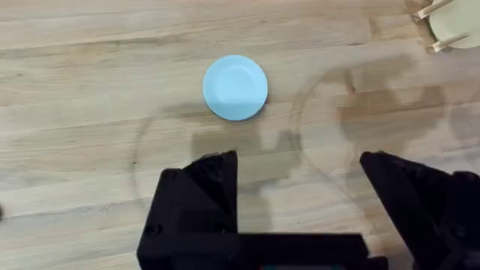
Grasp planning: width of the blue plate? 11.3 centimeters
